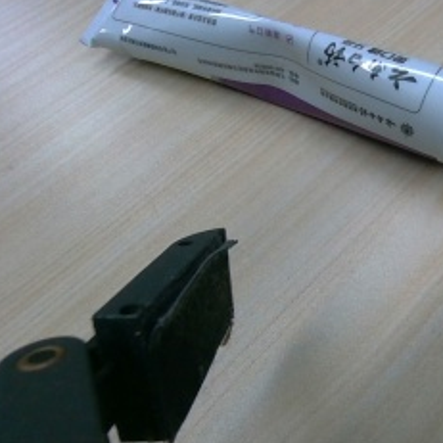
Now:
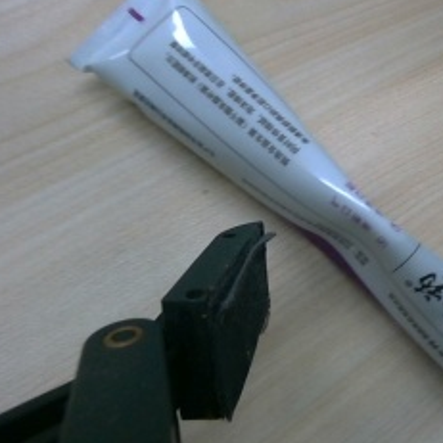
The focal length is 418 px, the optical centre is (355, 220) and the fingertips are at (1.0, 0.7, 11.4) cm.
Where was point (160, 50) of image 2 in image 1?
[129, 3]
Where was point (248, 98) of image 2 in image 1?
[184, 0]
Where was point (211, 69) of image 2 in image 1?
out of view
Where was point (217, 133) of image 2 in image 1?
[171, 32]
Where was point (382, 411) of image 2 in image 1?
[349, 199]
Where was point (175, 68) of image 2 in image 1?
[139, 7]
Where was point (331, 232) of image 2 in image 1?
[268, 69]
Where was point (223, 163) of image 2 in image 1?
[182, 55]
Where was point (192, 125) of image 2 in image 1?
[156, 37]
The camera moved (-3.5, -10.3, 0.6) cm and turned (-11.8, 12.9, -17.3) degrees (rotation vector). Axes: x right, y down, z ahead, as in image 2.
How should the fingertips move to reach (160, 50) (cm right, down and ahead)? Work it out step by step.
Match in image 1: (129, 3)
Lens distortion: small
Without the rotation = (129, 3) rotated by (11.8, -12.9, 17.3) degrees = (55, -273)
Parallax in y = -273 - 50 = -323 px
Pixels from centre = -273 - 220 = -493 px
Depth = (focal length * move down - pixels from centre * move ahead) / parallax = (418 * (-10.3) - (-493) * 0.6) / (-323) = (-4305.4 - (-295.8)) / (-323) = -4009.6 / (-323) = 12.4 cm
Right of the camera = (x - centre x) * depth / focal length = (160 - 355) * 12.4 / 418 = -5.8 cm
Down from the camera = (y - centre y) * depth / focal length = (50 - 220) * 12.4 / 418 = -5.0 cm
From the fingertips = (right, down, depth) - fingertips = (-5.8, -5.0, 12.4) - (1.0, 0.7, 11.4) = (-6.8, -5.7, 1.0) cm
Would the fingertips close on that exact spot? no
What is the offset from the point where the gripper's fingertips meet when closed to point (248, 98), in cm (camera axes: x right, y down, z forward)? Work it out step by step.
Match in image 1: (184, 0)
Lens distortion: small
Without the rotation = (184, 0) rotated by (11.8, -12.9, 17.3) degrees = (135, -236)
Parallax in y = -236 - 98 = -334 px
Pixels from centre = -236 - 220 = -456 px
Depth = (focal length * move down - pixels from centre * move ahead) / parallax = (418 * (-10.3) - (-456) * 0.6) / (-334) = (-4305.4 - (-273.6)) / (-334) = -4031.8 / (-334) = 12.1 cm
Right of the camera = (x - centre x) * depth / focal length = (248 - 355) * 12.1 / 418 = -3.1 cm
Down from the camera = (y - centre y) * depth / focal length = (98 - 220) * 12.1 / 418 = -3.5 cm
From the fingertips = (right, down, depth) - fingertips = (-3.1, -3.5, 12.1) - (1.0, 0.7, 11.4) = (-4.1, -4.2, 0.7) cm
Would the fingertips close on that exact spot? no
